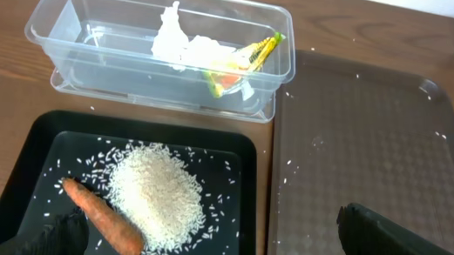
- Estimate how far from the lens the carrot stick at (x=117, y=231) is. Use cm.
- The camera is 30.0 cm from the carrot stick at (x=117, y=231).
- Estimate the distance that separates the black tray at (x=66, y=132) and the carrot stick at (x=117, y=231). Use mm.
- Best guess: 154 mm.
